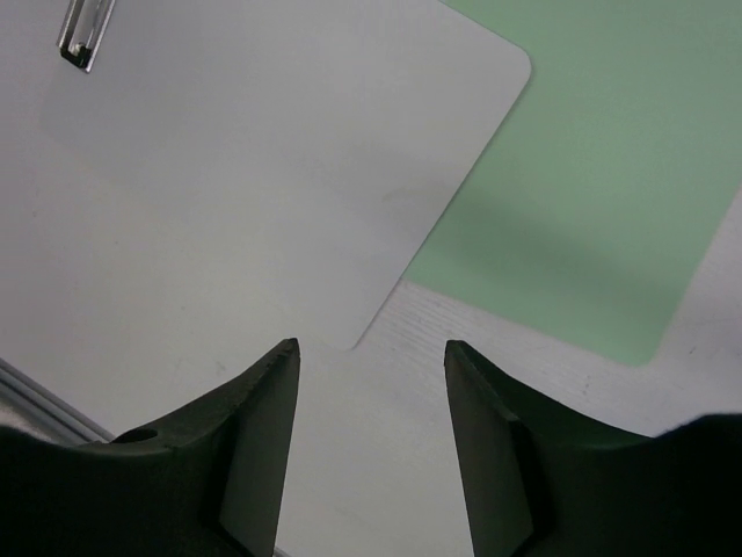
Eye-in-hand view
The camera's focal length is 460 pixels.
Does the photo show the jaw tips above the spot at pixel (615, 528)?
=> Yes
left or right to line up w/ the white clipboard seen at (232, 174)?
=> Left
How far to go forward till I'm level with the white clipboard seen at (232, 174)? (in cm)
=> 18.6cm
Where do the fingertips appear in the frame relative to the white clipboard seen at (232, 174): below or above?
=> Below
